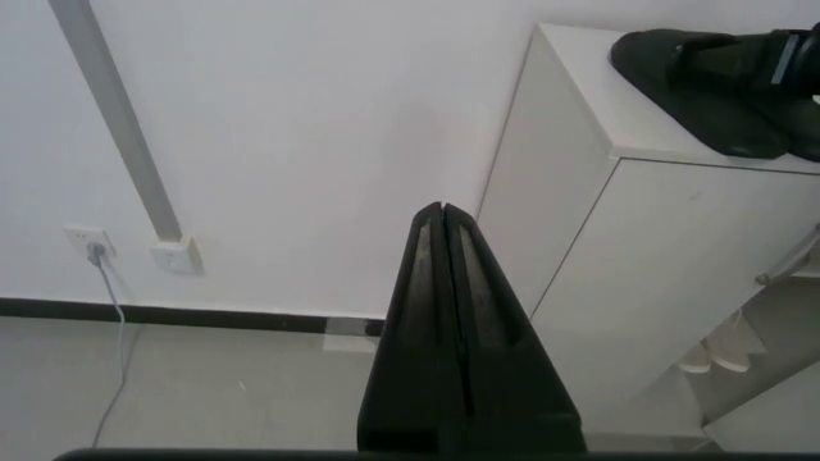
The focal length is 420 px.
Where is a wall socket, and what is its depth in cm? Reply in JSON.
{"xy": [81, 234], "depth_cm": 64.1}
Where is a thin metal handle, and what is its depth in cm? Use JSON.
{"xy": [766, 279], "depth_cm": 37.0}
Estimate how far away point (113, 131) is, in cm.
50.4
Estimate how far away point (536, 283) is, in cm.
39.4
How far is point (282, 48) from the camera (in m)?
0.456
